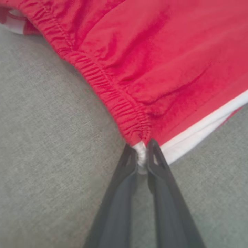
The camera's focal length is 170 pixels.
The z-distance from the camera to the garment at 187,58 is 13cm.
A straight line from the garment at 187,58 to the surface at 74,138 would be 10cm long.
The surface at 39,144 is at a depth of 12cm.
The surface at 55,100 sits 14cm from the camera.
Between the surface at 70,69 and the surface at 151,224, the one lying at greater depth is the surface at 70,69.
